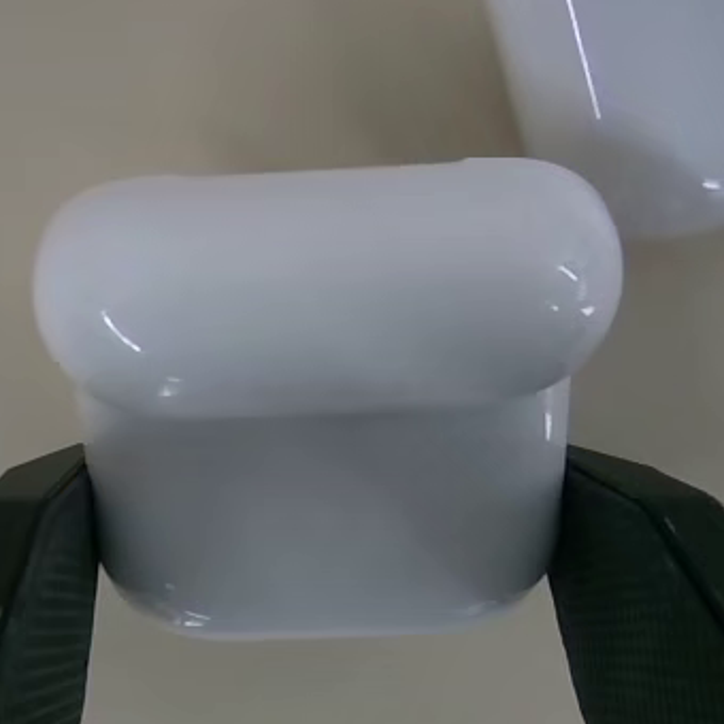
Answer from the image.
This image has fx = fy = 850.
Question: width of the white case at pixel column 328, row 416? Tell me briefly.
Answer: The white case at pixel column 328, row 416 is approximately 4.7 centimeters in width.

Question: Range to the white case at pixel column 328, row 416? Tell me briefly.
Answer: The depth of the white case at pixel column 328, row 416 is 7.8 centimeters.

